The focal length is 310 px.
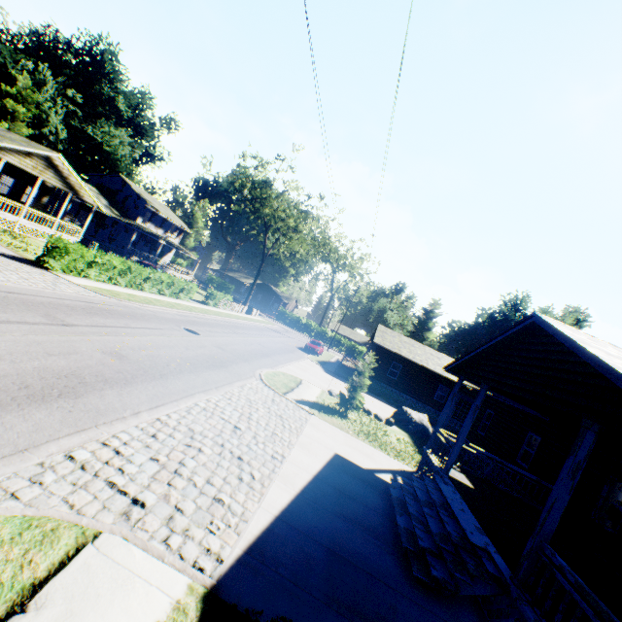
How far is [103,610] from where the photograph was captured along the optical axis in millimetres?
3389

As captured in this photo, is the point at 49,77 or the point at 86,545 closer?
the point at 86,545

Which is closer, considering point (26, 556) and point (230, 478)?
point (26, 556)

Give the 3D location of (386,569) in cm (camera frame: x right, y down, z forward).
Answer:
(154, 527, 635)

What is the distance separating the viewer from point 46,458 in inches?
198

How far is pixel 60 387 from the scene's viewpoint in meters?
7.10

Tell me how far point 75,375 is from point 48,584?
5629mm

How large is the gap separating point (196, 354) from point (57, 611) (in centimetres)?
1188

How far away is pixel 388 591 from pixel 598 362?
5.71m

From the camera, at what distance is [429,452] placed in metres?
12.7

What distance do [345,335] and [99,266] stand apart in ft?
208

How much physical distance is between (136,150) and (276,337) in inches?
1715

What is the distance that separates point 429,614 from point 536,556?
228cm

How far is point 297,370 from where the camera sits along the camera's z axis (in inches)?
886

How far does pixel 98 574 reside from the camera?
3.70m

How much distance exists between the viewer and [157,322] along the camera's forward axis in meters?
17.2

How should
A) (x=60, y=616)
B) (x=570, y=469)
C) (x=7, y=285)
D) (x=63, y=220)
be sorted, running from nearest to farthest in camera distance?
(x=60, y=616), (x=570, y=469), (x=7, y=285), (x=63, y=220)

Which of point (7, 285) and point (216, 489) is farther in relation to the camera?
point (7, 285)

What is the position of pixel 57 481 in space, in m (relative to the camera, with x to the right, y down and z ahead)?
(-3.83, 2.58, 4.71)

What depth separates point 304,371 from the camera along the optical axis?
2325 cm

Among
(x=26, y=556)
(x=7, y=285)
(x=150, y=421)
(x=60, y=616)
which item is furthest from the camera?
(x=7, y=285)

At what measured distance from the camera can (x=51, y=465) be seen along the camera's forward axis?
195 inches

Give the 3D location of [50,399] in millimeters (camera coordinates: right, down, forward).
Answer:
(-5451, 1857, 6496)
